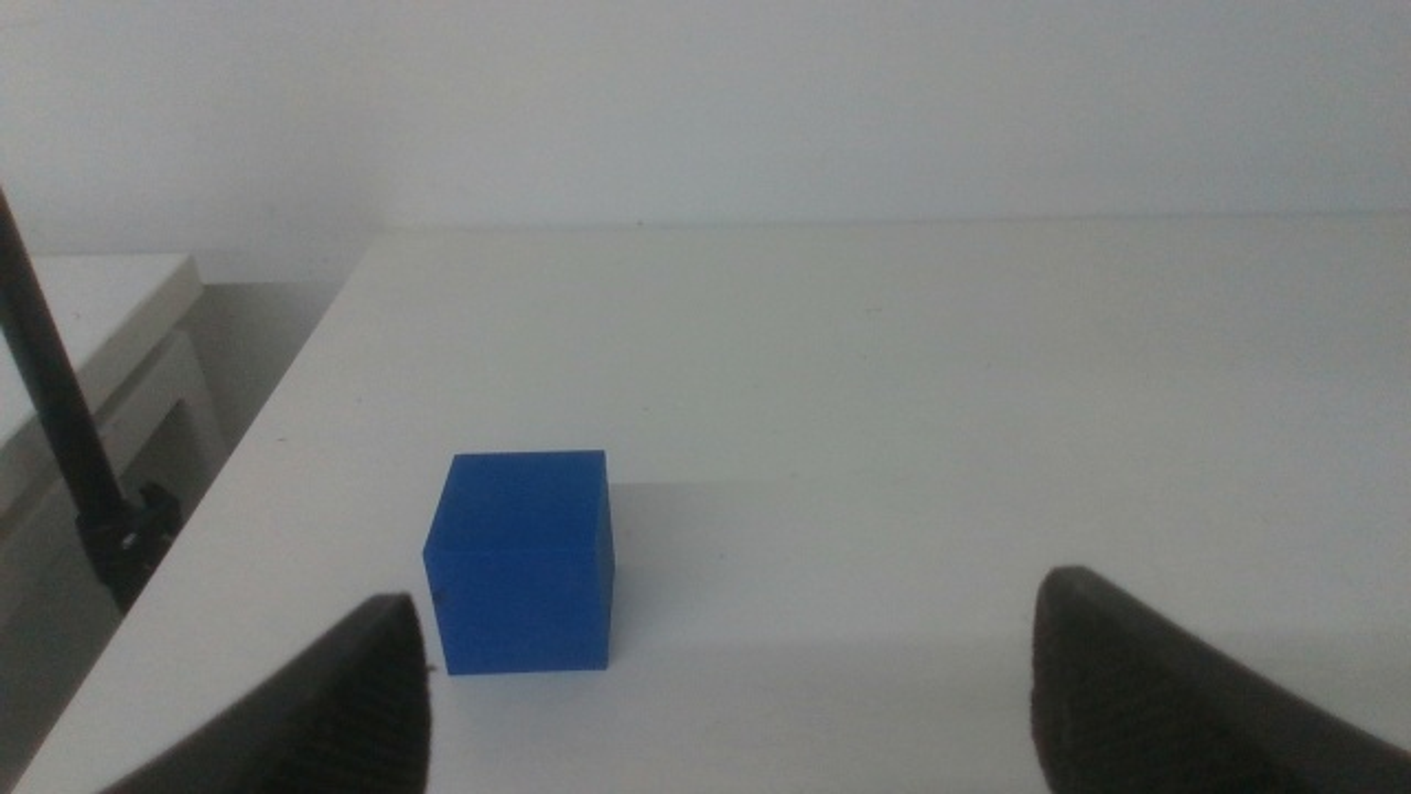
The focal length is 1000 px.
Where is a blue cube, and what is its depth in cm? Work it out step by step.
Pixel: (523, 561)
Opposite edges: (515, 452), (523, 672)
Span in pixels = sqrt((523 - 515)**2 + (672 - 452)**2) = 220 px
Physical span ~ 7.1 cm
Depth = focal length * physical span / span in pixels = 1000 * 7.1 / 220 = 32.3 cm
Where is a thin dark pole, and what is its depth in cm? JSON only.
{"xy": [54, 420], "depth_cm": 44.6}
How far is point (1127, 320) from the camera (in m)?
0.512
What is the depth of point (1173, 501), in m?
0.385
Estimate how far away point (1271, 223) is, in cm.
61.5
